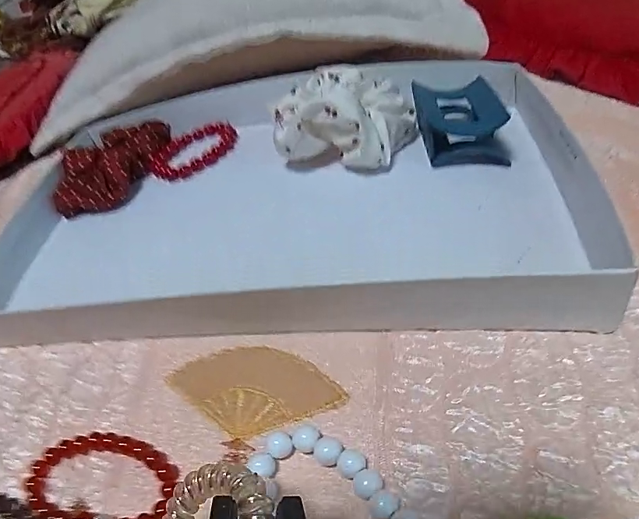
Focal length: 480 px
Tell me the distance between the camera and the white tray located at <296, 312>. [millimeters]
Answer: Around 182 millimeters.
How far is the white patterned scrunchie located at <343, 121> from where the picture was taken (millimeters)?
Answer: Around 248 millimeters.
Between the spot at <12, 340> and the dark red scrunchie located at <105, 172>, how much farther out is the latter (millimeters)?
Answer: Around 79 millimeters.
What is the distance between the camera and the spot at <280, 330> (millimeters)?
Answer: Around 192 millimeters.
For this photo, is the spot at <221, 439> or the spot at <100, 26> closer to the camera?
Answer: The spot at <221, 439>.
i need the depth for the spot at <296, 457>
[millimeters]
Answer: Around 153 millimeters.
